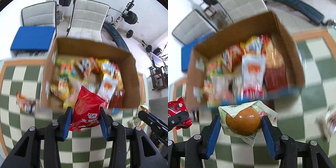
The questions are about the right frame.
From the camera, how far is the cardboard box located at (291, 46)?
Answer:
22.9 centimeters
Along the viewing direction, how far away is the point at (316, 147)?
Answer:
5.7 centimeters
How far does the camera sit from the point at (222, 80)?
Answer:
31.9 centimeters
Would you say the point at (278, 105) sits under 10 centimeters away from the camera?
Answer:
no
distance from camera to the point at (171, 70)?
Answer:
75.4 centimeters
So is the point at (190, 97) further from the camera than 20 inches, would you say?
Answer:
no
